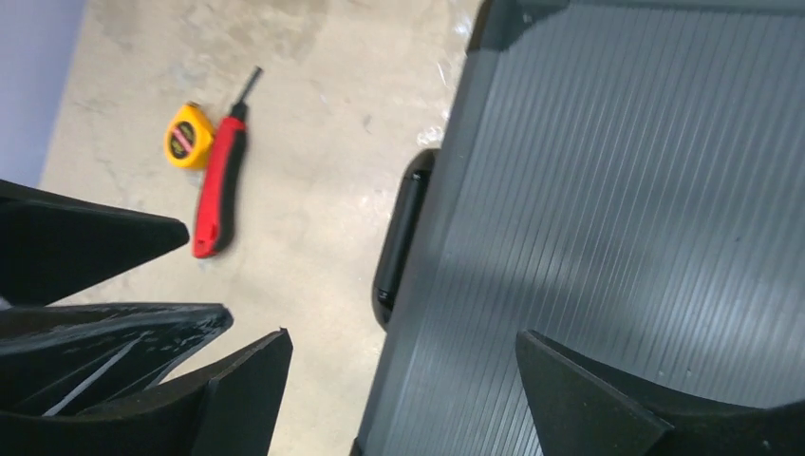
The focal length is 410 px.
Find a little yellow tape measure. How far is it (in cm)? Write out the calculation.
Pixel: (191, 130)
Opposite edges: (181, 167), (198, 105)
Span in the image = sqrt((198 - 181)^2 + (167 - 105)^2) = 64 px
True span ≈ 6.8 cm
Distance = focal length * true span / span in the image = 410 * 6.8 / 64 = 43.6 cm
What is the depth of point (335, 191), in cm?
37.0
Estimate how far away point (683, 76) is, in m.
0.182
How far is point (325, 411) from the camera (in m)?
0.364
